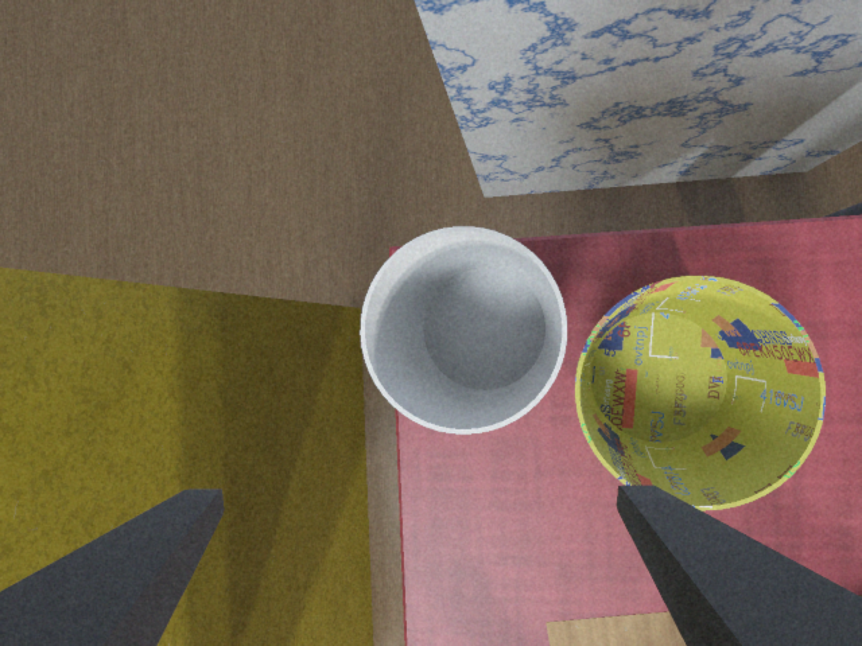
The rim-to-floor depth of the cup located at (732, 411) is 6.3 cm.
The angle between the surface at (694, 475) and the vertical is 9 degrees.
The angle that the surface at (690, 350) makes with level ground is 0 degrees.
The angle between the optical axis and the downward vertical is 10 degrees.
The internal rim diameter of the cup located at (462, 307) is 6.5 cm.
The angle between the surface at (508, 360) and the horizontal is 0 degrees.
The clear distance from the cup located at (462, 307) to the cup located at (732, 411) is 0.9 cm.
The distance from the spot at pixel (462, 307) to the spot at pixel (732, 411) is 13.0 cm.
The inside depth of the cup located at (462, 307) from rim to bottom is 9.1 cm.
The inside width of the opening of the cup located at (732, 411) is 8.2 cm.
